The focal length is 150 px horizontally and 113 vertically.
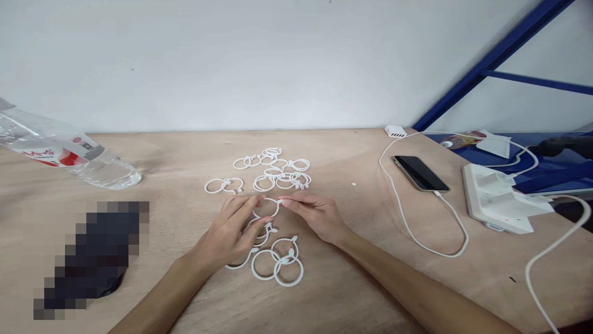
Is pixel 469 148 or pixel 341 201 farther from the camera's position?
pixel 469 148

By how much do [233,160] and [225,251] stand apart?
0.272 m

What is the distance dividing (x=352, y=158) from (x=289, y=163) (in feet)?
0.629

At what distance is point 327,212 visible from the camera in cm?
24.2

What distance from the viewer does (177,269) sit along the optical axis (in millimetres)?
184

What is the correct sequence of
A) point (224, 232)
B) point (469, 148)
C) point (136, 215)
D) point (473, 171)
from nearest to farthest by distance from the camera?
point (224, 232), point (136, 215), point (473, 171), point (469, 148)

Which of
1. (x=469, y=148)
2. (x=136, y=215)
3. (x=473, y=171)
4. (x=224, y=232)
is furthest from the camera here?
(x=469, y=148)

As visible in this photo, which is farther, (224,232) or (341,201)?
(341,201)

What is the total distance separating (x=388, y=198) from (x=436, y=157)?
309mm

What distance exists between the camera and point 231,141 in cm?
44.9

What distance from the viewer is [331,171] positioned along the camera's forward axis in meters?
0.402

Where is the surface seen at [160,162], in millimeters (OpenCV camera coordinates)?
(-352, -17, 360)

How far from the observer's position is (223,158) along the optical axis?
1.286 feet

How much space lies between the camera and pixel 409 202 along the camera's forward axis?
0.349 metres

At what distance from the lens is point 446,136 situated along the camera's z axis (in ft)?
2.131

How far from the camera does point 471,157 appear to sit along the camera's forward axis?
68.4cm

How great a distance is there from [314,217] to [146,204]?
285mm

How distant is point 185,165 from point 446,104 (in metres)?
0.875

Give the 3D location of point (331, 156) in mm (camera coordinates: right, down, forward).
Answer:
(101, -43, 452)

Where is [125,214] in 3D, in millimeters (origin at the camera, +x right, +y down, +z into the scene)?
(-310, 113, 253)

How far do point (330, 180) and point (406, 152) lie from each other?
31.2 cm

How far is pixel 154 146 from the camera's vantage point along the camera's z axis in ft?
1.302
